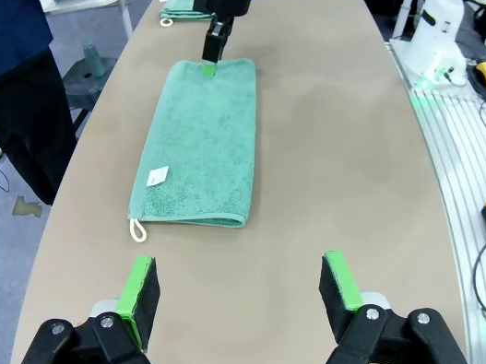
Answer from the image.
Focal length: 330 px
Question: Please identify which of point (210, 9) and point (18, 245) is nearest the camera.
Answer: Point (210, 9)

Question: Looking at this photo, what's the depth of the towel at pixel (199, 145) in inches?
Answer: 20.2 inches

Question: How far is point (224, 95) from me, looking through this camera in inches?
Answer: 22.8 inches

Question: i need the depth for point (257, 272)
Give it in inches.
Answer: 16.0 inches

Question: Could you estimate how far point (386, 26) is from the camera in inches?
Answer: 93.7 inches

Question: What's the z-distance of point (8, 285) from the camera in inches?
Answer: 48.4 inches

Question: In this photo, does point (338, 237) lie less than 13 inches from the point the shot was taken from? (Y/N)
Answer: N

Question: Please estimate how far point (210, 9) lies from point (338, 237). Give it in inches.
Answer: 15.7 inches

